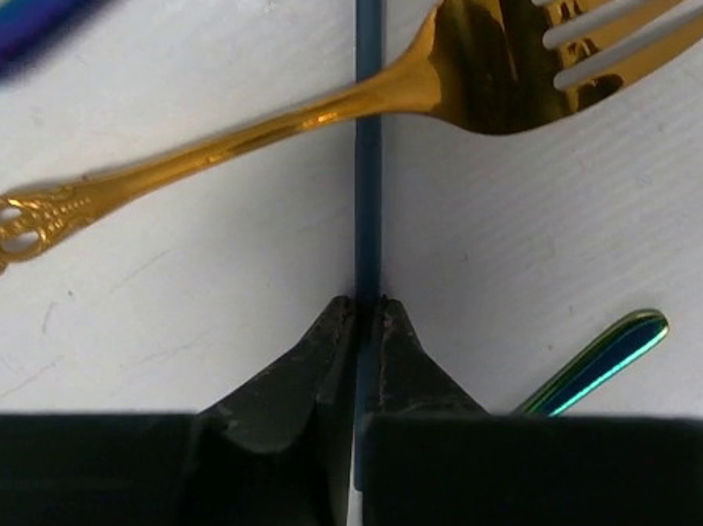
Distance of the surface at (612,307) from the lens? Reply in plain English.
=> 15 centimeters.
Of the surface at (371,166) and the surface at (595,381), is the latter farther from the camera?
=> yep
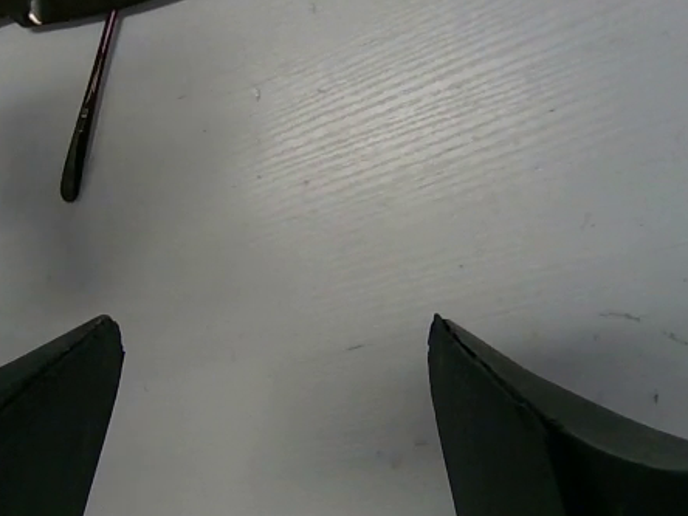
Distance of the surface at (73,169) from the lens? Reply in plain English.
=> 31 centimeters.
